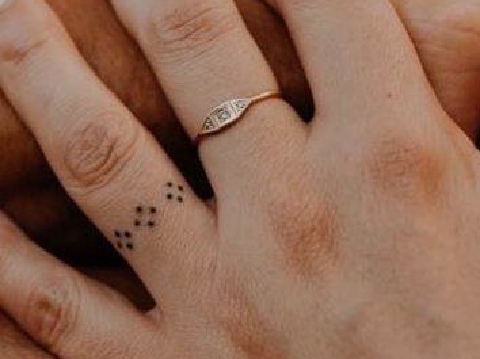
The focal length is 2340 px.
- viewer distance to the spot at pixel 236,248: 42 cm.
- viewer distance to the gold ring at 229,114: 43 cm.
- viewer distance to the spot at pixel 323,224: 42 cm.
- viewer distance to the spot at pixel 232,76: 43 cm.
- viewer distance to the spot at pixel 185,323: 43 cm.
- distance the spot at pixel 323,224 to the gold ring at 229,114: 3 cm.
